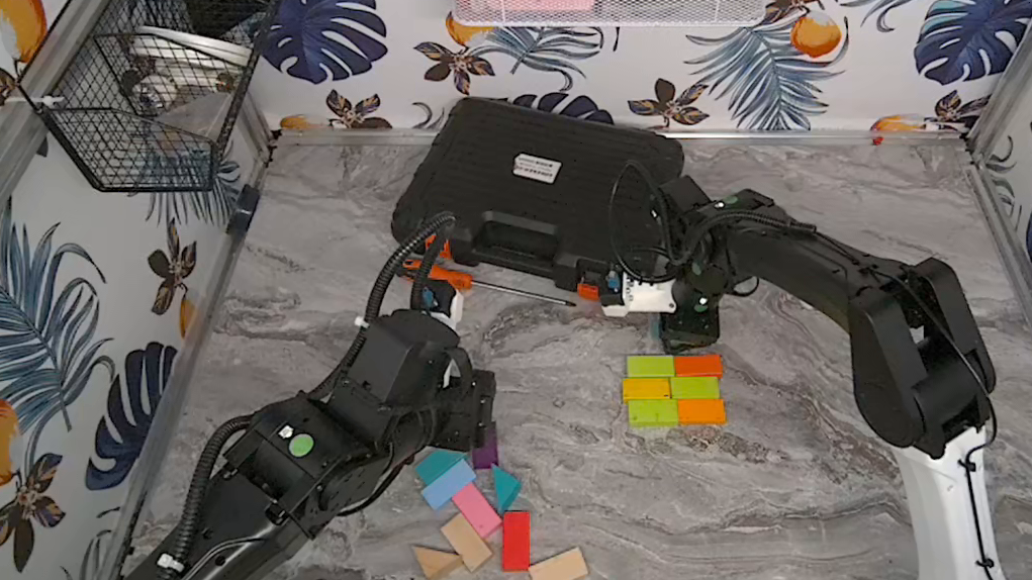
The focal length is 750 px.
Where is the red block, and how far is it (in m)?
(517, 523), 0.845 m
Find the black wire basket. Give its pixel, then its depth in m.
(145, 79), 0.848 m
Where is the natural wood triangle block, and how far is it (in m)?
(434, 562), 0.811 m
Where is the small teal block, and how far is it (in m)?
(506, 490), 0.861 m
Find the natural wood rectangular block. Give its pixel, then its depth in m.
(548, 573), 0.815 m
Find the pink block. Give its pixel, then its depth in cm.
(477, 508), 85.7 cm
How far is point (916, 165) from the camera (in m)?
1.213
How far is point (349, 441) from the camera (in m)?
0.514
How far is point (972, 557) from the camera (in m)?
0.630
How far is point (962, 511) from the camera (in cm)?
61.2
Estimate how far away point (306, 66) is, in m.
1.178
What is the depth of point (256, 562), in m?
0.471
